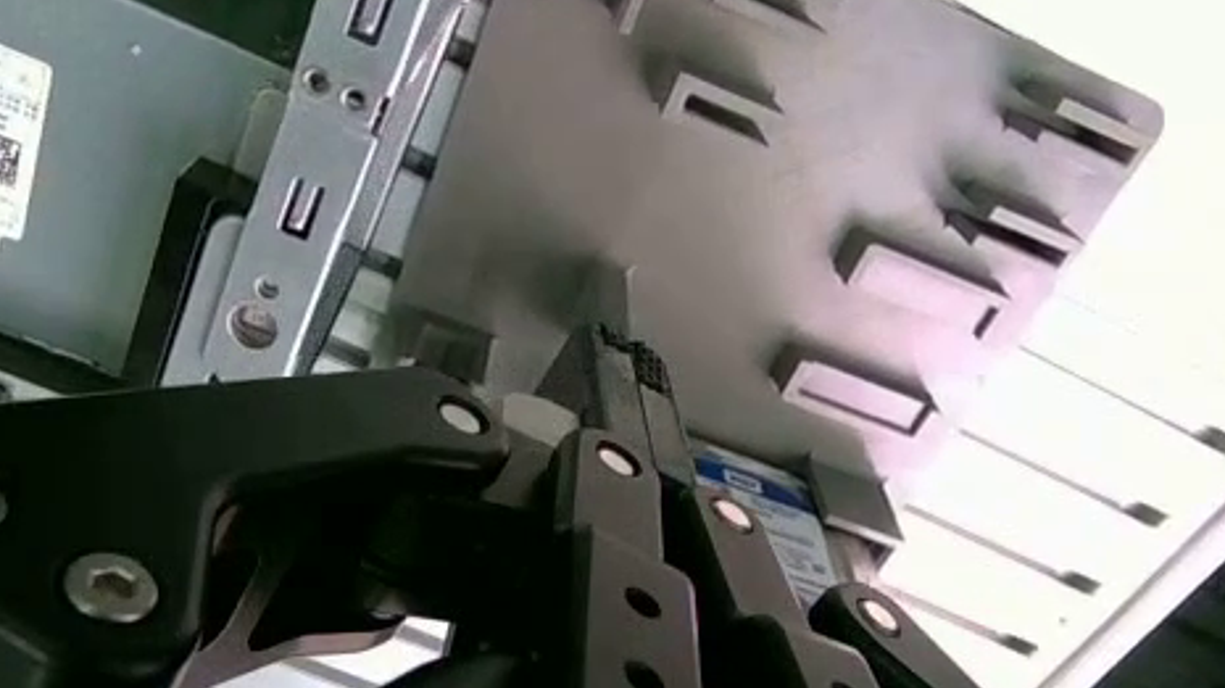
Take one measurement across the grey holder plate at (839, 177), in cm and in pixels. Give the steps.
Physical size ≈ 21.3 cm
Opposite edges: (467, 83), (1023, 324)
Size in the image = √((1023 - 467)² + (324 - 83)²) = 606 px
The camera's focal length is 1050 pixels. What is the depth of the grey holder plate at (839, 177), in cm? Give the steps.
Depth = focal length × physical size / size in the image = 1050 × 21.3 / 606 = 36.9 cm
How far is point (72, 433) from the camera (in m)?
0.087
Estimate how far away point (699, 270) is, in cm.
36.8
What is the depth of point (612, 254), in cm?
36.7
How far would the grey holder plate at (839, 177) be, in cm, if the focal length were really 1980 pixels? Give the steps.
Depth = focal length × physical size / size in the image = 1980 × 21.3 / 606 = 69.6 cm
